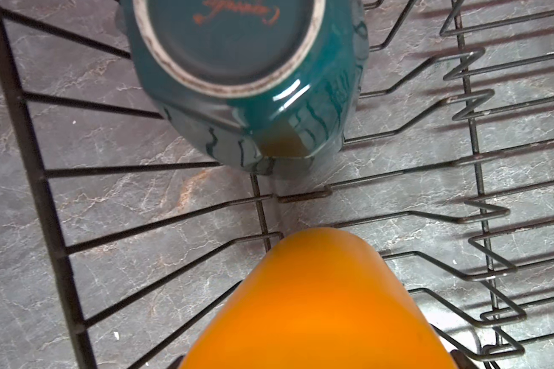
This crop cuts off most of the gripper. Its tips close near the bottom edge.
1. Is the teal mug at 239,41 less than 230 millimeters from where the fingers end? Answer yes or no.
Yes
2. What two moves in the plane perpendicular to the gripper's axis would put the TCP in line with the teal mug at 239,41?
Left: 19 millimeters / up: 90 millimeters
